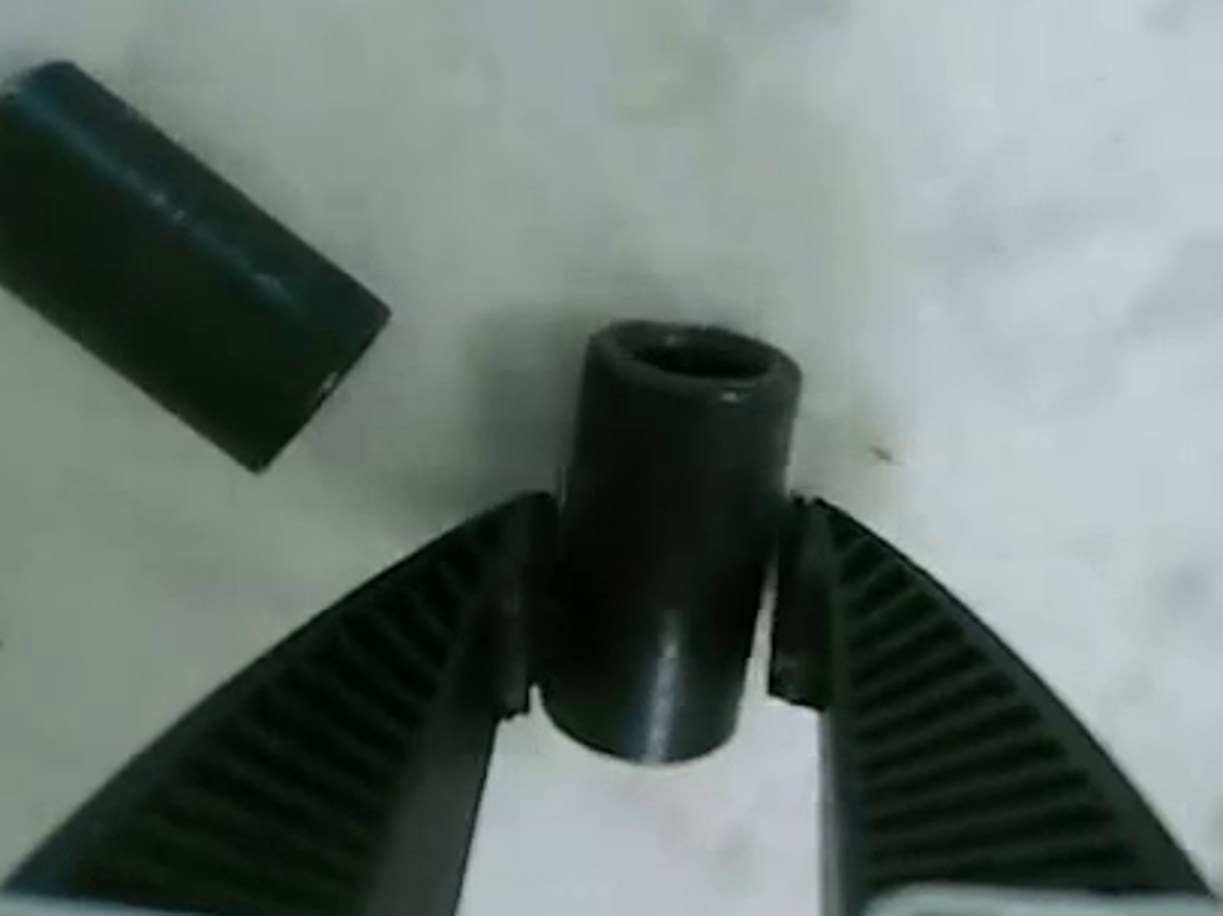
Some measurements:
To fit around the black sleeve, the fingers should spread 0.8 inches.
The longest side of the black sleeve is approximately 1.6 inches.
